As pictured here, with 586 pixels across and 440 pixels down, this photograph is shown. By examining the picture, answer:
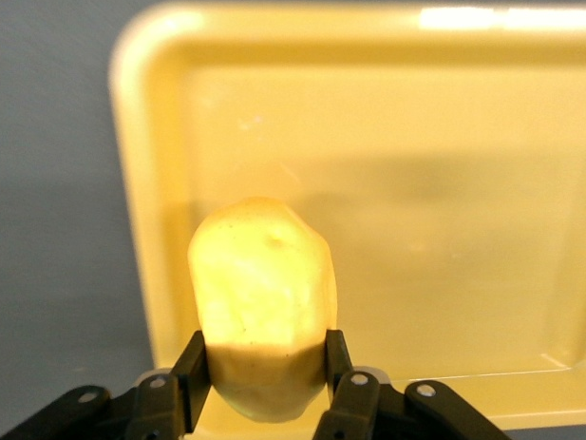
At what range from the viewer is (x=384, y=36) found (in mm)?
182

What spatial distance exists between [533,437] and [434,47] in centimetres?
31.8

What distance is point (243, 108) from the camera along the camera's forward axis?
20.4 centimetres

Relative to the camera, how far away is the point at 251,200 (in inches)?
5.93

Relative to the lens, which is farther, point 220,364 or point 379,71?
point 379,71

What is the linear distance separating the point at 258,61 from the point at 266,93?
1.7 centimetres

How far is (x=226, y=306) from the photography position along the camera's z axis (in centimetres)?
13.8

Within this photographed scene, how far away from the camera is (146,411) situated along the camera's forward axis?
0.320 feet

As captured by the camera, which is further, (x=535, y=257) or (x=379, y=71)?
(x=535, y=257)

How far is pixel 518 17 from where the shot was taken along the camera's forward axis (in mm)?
180

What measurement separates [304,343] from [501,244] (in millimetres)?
172

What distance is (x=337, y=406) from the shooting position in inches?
3.86

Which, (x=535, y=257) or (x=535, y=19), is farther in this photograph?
(x=535, y=257)

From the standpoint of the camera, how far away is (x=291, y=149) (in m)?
0.213

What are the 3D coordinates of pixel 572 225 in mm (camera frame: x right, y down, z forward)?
(185, 4, 242)

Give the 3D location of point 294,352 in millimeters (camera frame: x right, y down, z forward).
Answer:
(1, 49, 136)

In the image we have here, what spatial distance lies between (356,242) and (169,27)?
0.510 feet

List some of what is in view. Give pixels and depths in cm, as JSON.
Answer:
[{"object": "potato", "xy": [263, 308], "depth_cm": 13.4}]
